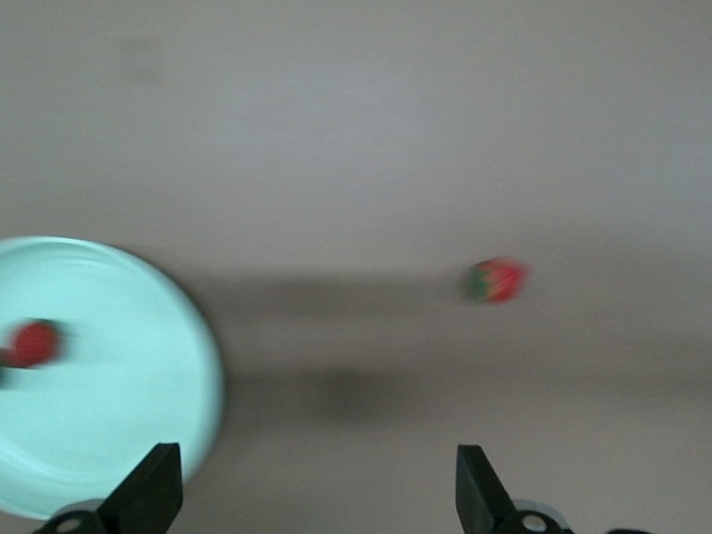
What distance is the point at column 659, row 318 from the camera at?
The distance between the lens and the point at column 659, row 318 is 34.9 cm.
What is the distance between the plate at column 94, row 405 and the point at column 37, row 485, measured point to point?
From the plate at column 94, row 405 to the point at column 37, row 485 it is 7.0 cm.
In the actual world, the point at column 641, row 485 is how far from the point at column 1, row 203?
The direct distance between the point at column 641, row 485 and the point at column 1, row 203 works out to 51.9 cm.
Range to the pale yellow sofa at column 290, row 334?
I can't spot any pale yellow sofa.
